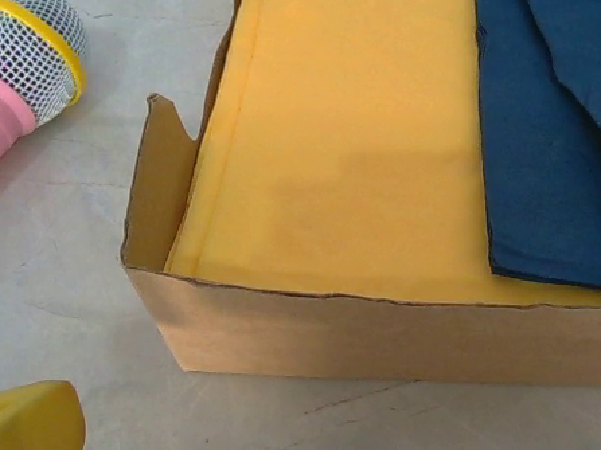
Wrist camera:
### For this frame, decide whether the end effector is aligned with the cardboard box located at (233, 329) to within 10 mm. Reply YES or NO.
NO.

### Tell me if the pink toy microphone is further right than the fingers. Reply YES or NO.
NO.

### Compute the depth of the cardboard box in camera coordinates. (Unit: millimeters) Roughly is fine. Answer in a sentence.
From where the picture was taken, the cardboard box is about 119 mm away.

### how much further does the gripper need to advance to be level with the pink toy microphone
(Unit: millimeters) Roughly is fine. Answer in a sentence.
The approach-axis offset between the TCP and the pink toy microphone is 110 mm.

